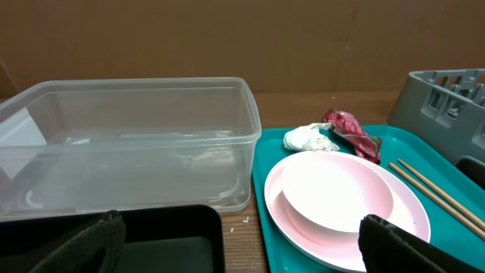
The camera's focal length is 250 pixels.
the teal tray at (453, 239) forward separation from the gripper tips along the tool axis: 12.6 centimetres.
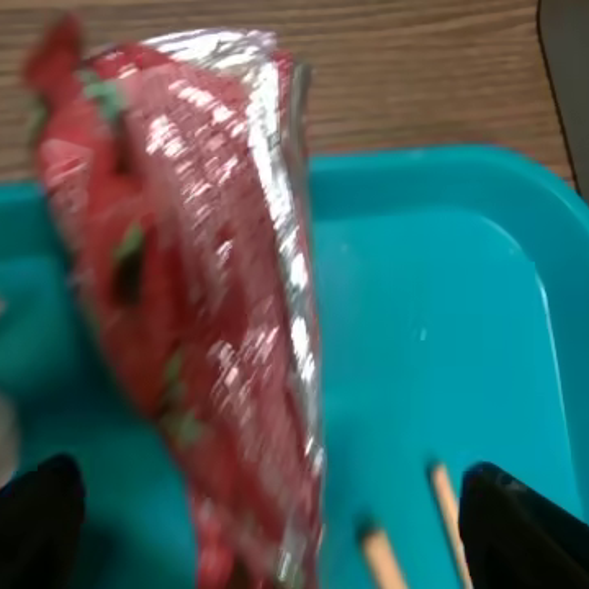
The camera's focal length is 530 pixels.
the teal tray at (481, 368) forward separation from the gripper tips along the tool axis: 6.4 centimetres.
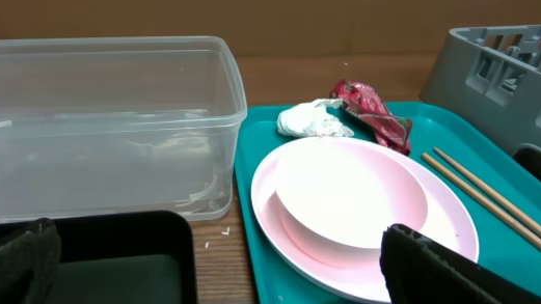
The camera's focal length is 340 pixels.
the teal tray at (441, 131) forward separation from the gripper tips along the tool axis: 30.7 centimetres.
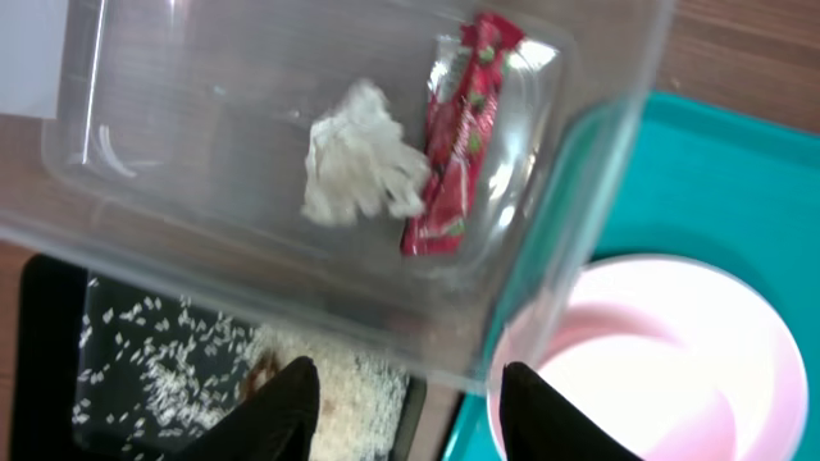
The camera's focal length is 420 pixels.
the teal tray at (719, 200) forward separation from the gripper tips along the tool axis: 16.3 centimetres.
